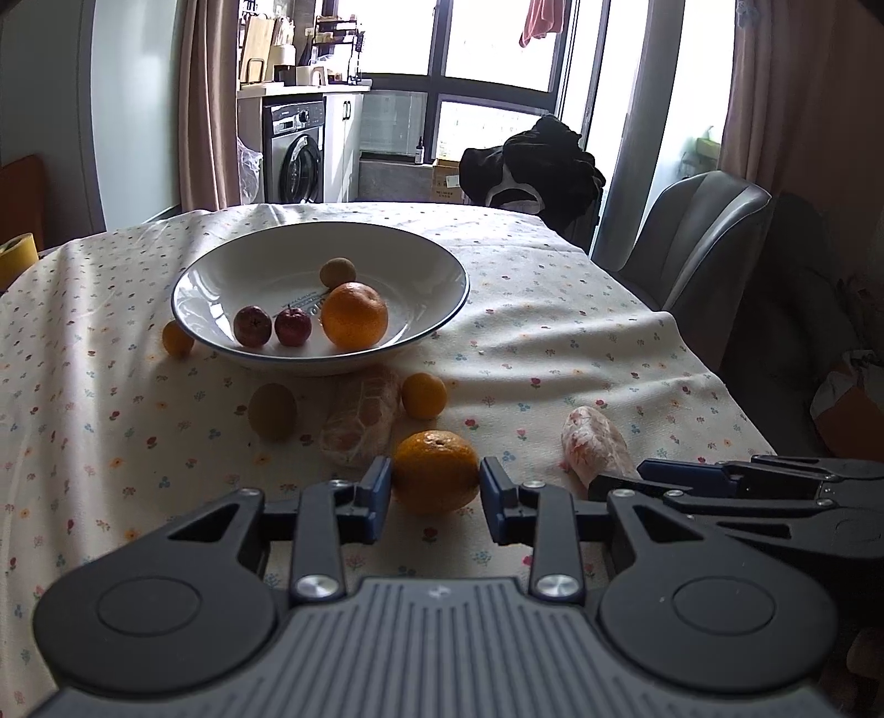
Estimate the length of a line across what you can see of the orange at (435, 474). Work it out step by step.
Actual size: about 3.3 cm
Edges: (435, 430), (435, 516)
Apparent size = 516 - 430 = 86 px
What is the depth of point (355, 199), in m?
2.696
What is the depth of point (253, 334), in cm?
23.9
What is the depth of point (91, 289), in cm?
29.8
